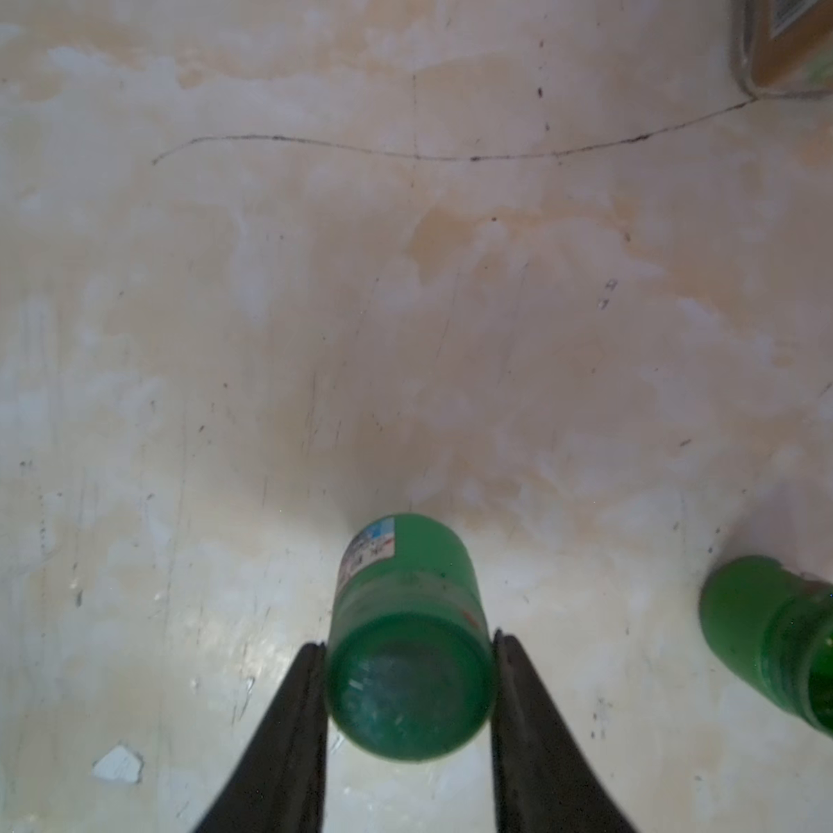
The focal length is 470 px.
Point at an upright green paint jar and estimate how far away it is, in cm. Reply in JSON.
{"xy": [405, 577], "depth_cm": 9.3}
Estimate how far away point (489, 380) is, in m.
0.132
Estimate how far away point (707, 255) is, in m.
0.134
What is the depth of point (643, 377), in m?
0.135
